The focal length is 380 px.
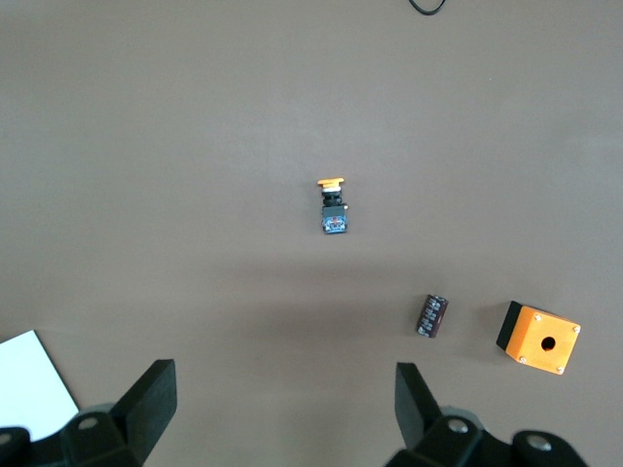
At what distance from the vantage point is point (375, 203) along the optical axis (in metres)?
0.575

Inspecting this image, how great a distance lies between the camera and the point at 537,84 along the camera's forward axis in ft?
1.815

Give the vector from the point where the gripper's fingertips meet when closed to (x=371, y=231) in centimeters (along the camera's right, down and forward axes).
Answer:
(9.9, -6.6, 41.5)

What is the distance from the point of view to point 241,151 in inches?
22.32

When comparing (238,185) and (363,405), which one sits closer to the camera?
(238,185)

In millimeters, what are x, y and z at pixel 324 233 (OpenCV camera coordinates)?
(16, -3, 579)

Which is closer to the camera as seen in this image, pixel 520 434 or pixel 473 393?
pixel 520 434

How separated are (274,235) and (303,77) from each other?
0.787 ft

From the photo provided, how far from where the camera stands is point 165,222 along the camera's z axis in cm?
58.0

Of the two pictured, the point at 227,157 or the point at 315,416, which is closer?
the point at 227,157

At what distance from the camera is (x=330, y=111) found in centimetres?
56.0

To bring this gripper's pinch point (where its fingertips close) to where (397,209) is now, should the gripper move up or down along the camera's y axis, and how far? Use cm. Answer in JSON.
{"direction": "up", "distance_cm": 9.8}

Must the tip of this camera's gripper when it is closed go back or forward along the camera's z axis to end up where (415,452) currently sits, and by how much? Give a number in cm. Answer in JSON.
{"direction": "back", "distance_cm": 7.2}

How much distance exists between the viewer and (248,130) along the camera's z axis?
0.564 meters

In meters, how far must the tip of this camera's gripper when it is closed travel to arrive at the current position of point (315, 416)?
0.508

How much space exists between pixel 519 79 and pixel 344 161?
0.285 metres

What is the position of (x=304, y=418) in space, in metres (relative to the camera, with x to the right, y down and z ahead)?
(-0.016, 0.301, 0.613)

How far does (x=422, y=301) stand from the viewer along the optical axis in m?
0.590

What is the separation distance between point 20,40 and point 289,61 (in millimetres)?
397

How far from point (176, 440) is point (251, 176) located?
1.483 ft

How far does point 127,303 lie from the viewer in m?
0.594

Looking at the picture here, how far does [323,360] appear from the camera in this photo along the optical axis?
602 mm

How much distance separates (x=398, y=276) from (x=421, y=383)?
18.50 inches

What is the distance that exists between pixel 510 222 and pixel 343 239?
0.849 feet

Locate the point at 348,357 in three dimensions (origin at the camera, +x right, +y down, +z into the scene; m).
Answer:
(0.054, 0.196, 0.601)
